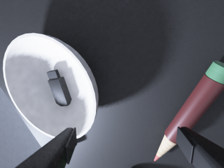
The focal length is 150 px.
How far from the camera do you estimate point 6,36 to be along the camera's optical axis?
0.719ft

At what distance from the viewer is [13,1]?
0.630 feet

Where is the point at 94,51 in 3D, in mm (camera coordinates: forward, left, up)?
(175, 20, 38)

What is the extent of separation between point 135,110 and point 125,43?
7.9 centimetres

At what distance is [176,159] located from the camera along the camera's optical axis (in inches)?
7.32

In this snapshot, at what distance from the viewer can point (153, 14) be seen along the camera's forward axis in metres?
0.139

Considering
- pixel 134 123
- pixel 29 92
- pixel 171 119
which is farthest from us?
pixel 29 92

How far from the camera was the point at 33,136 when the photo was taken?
1.764 meters

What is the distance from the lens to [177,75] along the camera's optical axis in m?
0.151

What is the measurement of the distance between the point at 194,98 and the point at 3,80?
0.285 meters

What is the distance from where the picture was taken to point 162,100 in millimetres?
165

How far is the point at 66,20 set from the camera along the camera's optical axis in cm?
17.4

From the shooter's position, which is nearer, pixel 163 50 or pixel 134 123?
pixel 163 50

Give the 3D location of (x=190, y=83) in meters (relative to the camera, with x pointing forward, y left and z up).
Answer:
(0.149, -0.076, 0.001)

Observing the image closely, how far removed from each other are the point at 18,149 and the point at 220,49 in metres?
2.481

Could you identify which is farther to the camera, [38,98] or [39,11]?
[38,98]

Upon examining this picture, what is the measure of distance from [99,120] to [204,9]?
0.549 feet
